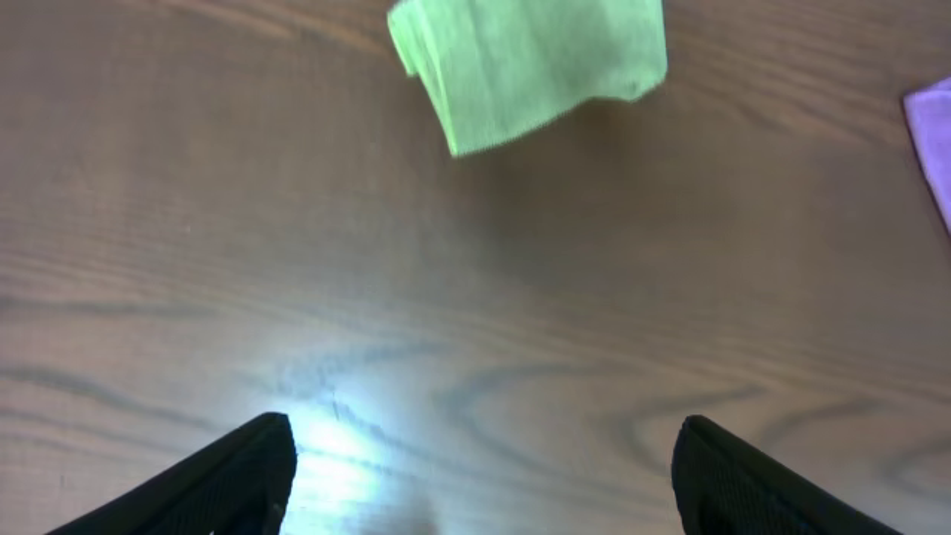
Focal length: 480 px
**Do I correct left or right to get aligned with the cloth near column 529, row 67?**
right

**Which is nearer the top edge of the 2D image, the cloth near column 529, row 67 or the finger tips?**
The cloth near column 529, row 67.

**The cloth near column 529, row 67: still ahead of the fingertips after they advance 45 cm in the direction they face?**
No.

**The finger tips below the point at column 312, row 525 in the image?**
No.

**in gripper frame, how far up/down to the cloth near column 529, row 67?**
Up: 5.2 cm.

